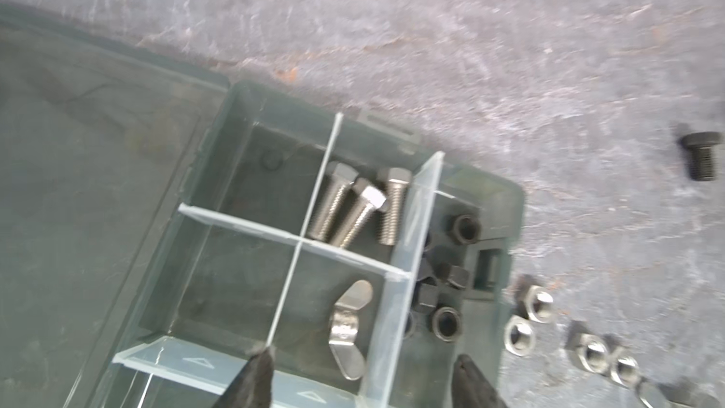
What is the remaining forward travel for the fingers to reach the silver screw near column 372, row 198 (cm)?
12
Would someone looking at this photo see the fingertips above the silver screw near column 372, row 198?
no
